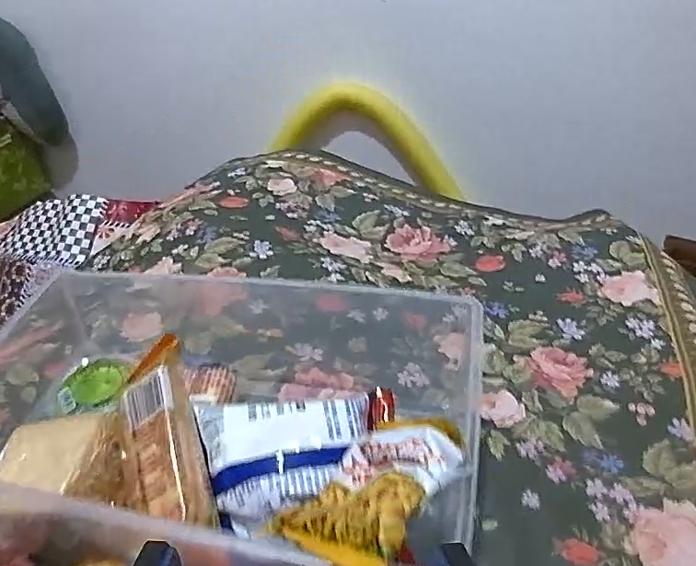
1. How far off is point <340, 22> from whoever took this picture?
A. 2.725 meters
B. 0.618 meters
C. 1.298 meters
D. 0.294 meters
C. 1.298 meters
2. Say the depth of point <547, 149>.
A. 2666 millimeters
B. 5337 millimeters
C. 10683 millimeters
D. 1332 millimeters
D. 1332 millimeters
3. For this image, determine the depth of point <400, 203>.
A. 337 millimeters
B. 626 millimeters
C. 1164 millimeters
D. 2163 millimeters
B. 626 millimeters
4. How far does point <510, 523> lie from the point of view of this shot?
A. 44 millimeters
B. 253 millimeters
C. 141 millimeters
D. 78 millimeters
B. 253 millimeters
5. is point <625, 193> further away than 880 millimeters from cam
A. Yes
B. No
A. Yes
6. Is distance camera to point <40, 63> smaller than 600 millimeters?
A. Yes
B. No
B. No
